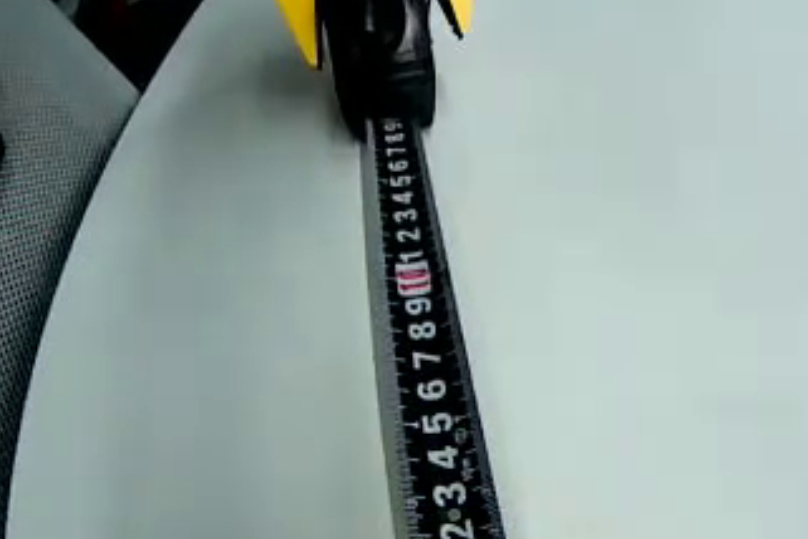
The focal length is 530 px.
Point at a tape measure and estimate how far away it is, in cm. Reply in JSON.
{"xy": [444, 489], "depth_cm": 13.3}
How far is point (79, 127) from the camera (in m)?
0.25
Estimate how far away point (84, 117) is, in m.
0.26
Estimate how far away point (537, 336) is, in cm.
16.8
